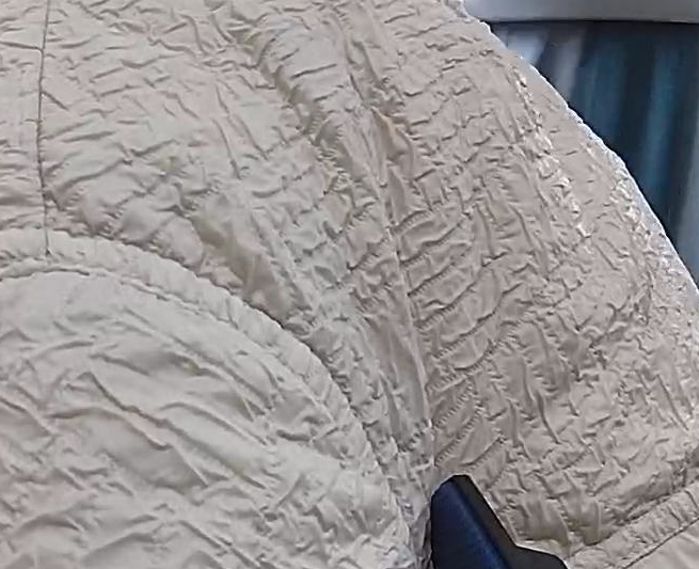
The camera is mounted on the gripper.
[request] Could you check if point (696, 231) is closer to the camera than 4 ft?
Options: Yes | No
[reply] No
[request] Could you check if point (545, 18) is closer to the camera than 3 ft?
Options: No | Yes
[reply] No
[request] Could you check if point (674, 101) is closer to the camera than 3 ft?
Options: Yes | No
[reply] No
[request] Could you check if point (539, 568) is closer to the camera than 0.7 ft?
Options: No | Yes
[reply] Yes
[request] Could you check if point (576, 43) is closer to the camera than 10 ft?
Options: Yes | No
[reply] Yes
